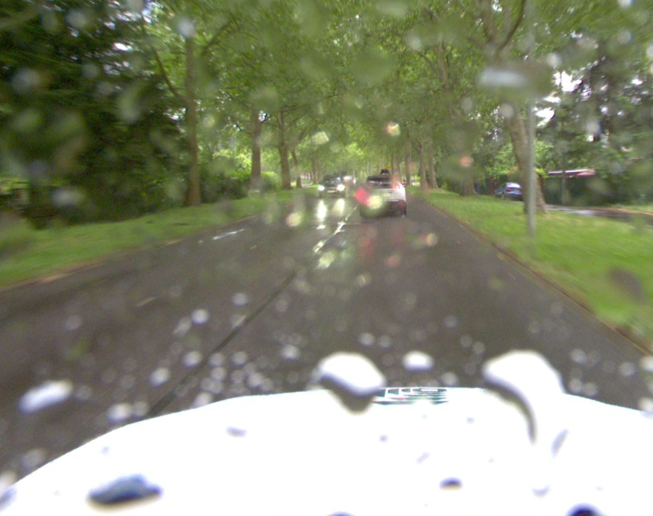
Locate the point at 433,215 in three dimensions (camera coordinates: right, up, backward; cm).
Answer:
(392, 152, -2059)

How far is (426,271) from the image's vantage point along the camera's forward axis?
29.7 feet

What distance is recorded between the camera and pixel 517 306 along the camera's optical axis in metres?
6.60

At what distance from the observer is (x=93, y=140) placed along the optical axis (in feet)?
86.4

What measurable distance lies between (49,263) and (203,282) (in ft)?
10.3

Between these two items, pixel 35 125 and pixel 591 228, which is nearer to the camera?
pixel 591 228

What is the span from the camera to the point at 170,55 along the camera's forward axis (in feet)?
102

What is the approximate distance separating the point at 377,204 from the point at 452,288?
13065 mm

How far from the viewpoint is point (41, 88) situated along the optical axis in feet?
75.8

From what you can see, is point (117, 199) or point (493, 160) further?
point (493, 160)

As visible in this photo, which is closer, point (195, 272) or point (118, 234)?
point (195, 272)

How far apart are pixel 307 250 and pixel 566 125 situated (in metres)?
20.0

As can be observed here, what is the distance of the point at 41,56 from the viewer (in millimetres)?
22353

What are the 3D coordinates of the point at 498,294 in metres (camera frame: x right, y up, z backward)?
(2.16, -0.44, -7.13)

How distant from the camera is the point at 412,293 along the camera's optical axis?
7.48m

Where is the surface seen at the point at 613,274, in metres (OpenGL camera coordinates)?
(3.78, -0.22, -7.32)

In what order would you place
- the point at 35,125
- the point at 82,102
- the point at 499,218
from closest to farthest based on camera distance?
the point at 499,218 → the point at 35,125 → the point at 82,102

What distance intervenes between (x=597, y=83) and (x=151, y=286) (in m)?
26.0

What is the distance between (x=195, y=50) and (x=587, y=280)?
84.9ft

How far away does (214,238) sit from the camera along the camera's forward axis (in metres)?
15.2

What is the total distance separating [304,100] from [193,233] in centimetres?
2853

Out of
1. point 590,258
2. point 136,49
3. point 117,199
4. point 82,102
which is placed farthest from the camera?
point 117,199

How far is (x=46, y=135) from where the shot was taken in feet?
74.1
